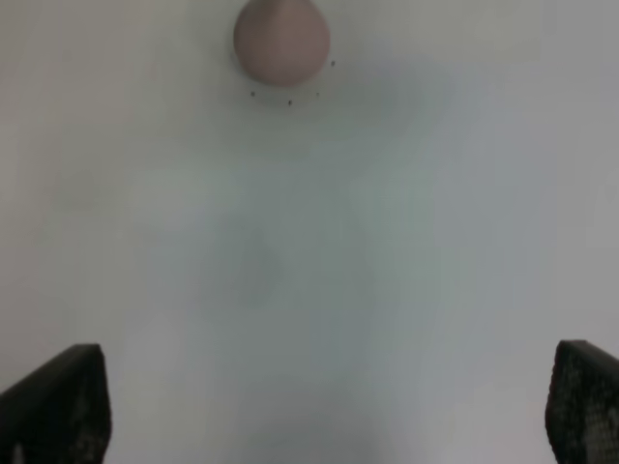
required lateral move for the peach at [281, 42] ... left
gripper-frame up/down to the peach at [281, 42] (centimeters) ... 4 up
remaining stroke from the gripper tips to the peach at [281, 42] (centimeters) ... 32
